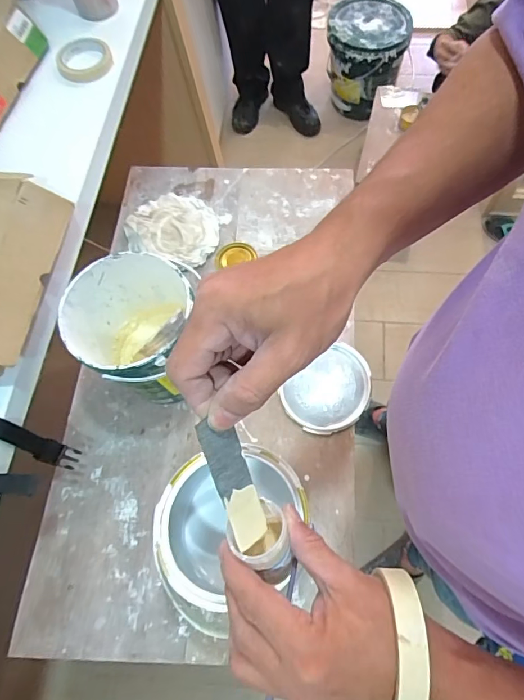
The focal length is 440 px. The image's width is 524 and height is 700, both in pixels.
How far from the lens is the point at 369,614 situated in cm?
27.1

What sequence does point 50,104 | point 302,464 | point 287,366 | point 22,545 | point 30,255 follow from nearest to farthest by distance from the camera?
point 287,366
point 30,255
point 302,464
point 50,104
point 22,545

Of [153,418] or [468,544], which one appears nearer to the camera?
[468,544]

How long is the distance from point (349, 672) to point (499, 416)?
0.557 ft

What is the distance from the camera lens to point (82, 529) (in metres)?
0.700

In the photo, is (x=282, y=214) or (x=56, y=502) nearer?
(x=56, y=502)

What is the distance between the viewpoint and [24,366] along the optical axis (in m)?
0.634

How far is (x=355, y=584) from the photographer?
0.290 metres

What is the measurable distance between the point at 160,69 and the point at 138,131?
179 mm

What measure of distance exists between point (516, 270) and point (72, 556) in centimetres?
71.1

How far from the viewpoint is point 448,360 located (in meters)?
0.268

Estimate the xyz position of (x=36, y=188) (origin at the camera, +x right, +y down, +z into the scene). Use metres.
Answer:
(-0.310, -0.228, 0.641)

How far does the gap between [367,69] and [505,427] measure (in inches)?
68.50

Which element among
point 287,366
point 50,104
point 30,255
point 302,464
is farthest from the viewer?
point 50,104

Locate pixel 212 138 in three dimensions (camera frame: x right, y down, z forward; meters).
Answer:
(-0.155, -0.704, 1.450)

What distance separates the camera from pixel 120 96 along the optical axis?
872 millimetres

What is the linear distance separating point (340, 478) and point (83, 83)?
83.6cm

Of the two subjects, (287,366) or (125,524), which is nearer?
(287,366)

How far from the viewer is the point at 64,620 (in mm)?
667

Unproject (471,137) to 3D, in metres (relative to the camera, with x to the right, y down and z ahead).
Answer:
(0.141, -0.143, 0.273)

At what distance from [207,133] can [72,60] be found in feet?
2.126

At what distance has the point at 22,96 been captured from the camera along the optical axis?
0.797 meters

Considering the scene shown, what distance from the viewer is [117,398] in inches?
30.09
